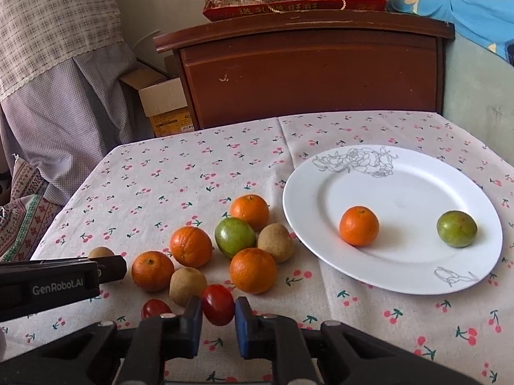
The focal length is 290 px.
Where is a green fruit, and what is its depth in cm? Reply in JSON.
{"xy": [235, 235], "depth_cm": 20.7}
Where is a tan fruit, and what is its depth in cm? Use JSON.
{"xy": [187, 283], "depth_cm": 18.6}
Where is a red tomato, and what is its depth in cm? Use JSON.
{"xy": [153, 307], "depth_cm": 18.0}
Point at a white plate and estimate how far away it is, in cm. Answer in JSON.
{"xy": [407, 187], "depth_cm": 23.2}
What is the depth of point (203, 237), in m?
0.21
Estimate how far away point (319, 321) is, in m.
0.16
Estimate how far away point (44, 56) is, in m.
0.43
